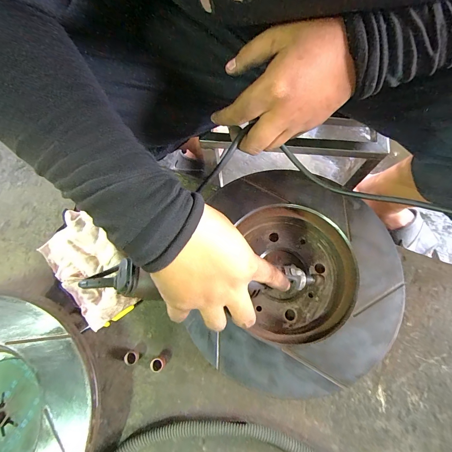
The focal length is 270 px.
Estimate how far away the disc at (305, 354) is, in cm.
32.2
